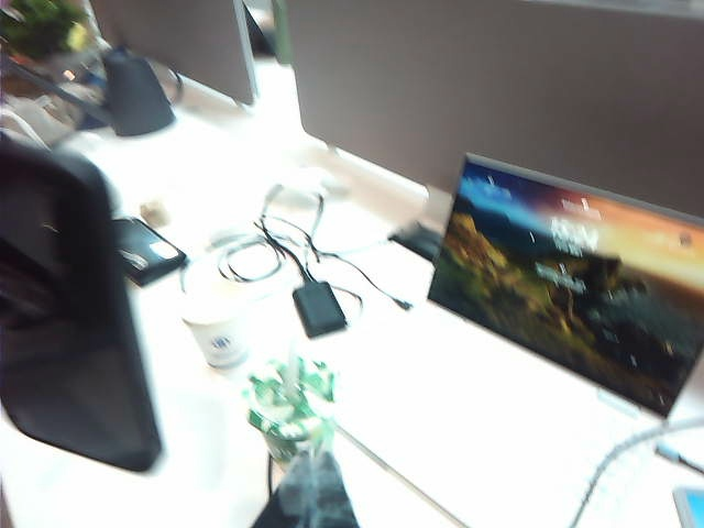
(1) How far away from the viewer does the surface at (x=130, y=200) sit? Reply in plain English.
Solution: Roughly 0.962m.
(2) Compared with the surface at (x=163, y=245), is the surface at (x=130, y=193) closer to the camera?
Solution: No
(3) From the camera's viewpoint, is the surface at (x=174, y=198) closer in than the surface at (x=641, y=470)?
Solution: No
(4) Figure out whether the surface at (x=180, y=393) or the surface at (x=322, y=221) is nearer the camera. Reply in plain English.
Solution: The nearer one is the surface at (x=180, y=393).
